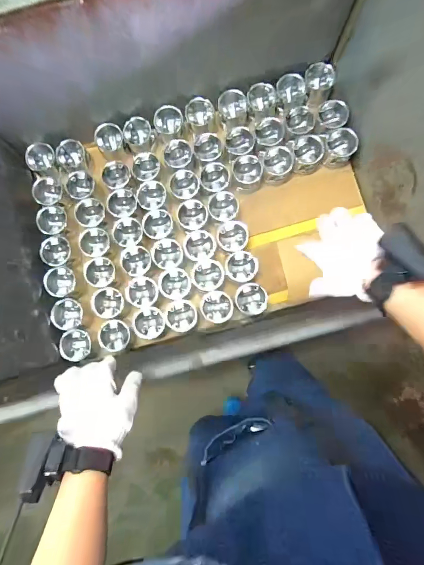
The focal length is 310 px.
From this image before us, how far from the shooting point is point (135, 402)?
0.444 meters

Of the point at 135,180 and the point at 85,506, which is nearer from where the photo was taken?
the point at 85,506

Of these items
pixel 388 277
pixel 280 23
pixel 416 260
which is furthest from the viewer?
pixel 280 23

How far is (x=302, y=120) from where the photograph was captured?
100.1 cm

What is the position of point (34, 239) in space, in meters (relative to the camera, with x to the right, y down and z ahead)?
(-0.584, -0.142, 1.015)

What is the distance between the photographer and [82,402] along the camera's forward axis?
44.6cm

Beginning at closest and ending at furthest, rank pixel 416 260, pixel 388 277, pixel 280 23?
pixel 416 260, pixel 388 277, pixel 280 23

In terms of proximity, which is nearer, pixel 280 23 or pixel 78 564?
pixel 78 564

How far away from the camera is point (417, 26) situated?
66.0 centimetres

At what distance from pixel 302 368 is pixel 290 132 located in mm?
738

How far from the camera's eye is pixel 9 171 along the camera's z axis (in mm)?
970

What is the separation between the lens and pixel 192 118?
99.3cm

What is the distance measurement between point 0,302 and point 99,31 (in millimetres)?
684

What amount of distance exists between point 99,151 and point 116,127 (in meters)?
0.098

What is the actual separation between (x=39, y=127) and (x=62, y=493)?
1.186 m

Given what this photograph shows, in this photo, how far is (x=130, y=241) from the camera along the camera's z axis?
0.978m

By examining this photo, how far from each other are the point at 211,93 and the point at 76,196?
0.570m

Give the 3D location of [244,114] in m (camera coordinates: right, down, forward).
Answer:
(0.104, -0.543, 1.000)

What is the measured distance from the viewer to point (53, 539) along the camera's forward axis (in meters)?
0.323

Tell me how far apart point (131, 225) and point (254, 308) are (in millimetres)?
466

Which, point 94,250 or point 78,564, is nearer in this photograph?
point 78,564

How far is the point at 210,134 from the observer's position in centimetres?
98.3

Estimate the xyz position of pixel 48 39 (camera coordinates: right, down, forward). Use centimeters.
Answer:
(-36.2, -53.8, 68.4)
